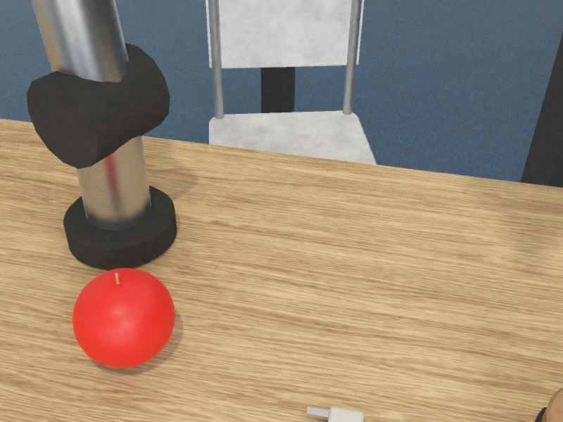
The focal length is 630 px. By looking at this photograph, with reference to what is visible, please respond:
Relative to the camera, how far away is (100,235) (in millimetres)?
628

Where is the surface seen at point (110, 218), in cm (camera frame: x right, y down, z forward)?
(-17.0, 0.7, 62.6)

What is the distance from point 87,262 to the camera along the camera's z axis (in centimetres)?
63.6

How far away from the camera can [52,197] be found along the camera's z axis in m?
0.74

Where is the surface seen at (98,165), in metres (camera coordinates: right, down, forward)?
(-0.170, -0.042, 0.589)

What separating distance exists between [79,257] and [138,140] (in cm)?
13.9

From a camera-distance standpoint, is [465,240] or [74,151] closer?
[74,151]

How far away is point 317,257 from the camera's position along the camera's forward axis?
2.160 feet

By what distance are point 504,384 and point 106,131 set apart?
400 millimetres

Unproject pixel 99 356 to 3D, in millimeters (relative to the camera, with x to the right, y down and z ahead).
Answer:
(-145, 116, 504)

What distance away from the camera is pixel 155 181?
770 mm

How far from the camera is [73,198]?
73.8cm

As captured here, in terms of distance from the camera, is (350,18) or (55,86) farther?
(350,18)

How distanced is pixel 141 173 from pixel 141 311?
0.561 ft

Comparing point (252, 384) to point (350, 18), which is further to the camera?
point (350, 18)

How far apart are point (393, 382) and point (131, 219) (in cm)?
29.8

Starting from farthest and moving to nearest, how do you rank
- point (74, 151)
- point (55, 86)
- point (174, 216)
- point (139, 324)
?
point (174, 216) → point (74, 151) → point (55, 86) → point (139, 324)

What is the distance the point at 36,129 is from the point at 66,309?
0.558ft

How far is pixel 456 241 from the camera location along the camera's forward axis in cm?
68.3

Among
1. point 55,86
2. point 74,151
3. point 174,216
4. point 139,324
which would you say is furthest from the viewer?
point 174,216

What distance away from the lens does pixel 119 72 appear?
55.4 cm

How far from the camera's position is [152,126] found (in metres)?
0.61

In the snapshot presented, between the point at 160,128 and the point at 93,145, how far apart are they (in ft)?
7.33
